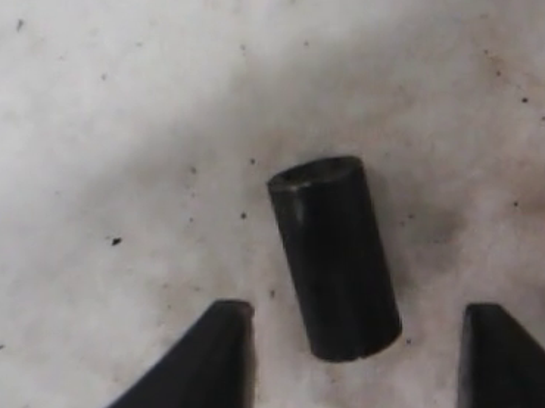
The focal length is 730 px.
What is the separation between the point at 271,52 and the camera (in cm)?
13.2

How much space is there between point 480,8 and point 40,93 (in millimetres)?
82

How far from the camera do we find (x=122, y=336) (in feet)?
0.483

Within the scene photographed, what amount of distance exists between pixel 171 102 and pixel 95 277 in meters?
0.037

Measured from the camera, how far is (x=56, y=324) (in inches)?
5.79

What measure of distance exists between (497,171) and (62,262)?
84 mm

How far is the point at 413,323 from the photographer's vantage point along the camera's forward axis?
5.65 inches

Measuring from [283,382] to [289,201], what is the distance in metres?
0.043

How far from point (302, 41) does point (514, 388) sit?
72 mm

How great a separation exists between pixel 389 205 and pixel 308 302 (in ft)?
0.082

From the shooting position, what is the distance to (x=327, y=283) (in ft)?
0.415

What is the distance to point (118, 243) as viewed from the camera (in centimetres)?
14.3

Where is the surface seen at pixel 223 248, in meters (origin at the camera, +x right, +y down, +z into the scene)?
(-0.009, 0.008, 0.142)

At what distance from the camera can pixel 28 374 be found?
15.0 centimetres

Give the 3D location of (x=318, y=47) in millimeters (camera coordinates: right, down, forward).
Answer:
(8, -29, 131)

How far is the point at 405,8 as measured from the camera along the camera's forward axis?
12.9cm

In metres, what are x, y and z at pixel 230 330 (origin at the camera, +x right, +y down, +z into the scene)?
(-0.006, 0.017, 0.103)

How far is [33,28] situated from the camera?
0.134 meters
